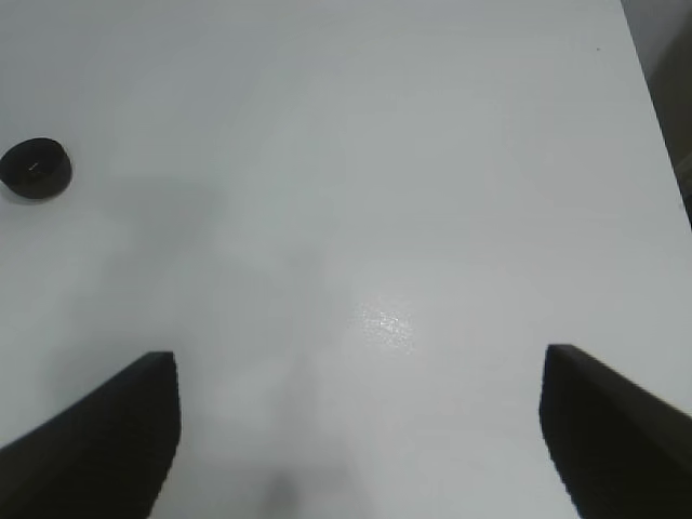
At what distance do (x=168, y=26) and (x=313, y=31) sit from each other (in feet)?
0.43

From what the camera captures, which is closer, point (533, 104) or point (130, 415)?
point (130, 415)

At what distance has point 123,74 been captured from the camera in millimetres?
470

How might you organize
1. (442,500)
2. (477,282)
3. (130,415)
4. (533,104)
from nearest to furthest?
1. (130,415)
2. (442,500)
3. (477,282)
4. (533,104)

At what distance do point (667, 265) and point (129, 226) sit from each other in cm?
39.7

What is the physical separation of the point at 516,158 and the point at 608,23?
0.659 ft

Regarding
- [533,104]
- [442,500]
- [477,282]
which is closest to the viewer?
[442,500]

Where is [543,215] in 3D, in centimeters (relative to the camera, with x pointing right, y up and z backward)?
(15.2, 1.9, -41.9)

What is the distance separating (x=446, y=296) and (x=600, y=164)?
0.595 ft

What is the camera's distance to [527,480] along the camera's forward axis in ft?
1.07

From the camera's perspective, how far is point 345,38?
503mm

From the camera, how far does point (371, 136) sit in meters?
0.45

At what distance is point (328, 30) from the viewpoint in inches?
19.97

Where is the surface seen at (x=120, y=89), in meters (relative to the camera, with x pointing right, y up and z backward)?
(-0.191, 0.129, -0.462)

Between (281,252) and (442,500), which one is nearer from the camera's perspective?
(442,500)

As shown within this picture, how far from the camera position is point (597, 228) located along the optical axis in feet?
1.36

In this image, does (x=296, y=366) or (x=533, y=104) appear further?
(x=533, y=104)

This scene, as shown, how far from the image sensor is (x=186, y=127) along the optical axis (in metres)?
0.45

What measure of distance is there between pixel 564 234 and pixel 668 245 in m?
0.08

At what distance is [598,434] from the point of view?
0.10 meters

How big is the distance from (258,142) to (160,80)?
0.11 m

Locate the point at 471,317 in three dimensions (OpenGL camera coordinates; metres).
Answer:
(0.087, -0.053, -0.376)

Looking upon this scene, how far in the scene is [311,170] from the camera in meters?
0.43
